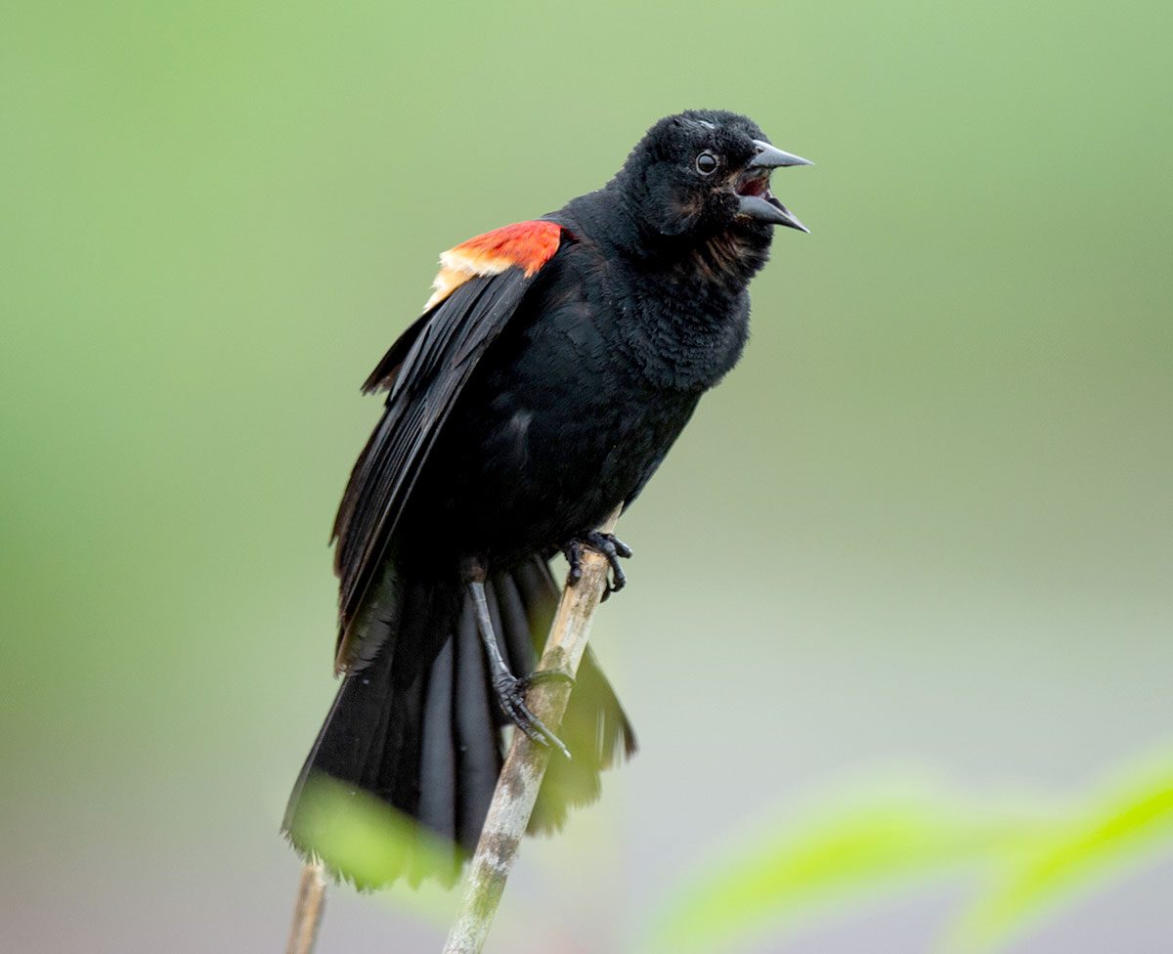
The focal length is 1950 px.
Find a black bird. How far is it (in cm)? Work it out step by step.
Pixel: (524, 474)
Opposite edges: (342, 873), (694, 110)
Span in the image = sqrt((694 - 342)^2 + (873 - 110)^2) = 840 px
True span ≈ 19.5 cm
Distance = focal length * true span / span in the image = 1950 * 19.5 / 840 = 45.3 cm
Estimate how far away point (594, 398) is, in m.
0.442
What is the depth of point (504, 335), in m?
0.454
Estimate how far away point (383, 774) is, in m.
0.467
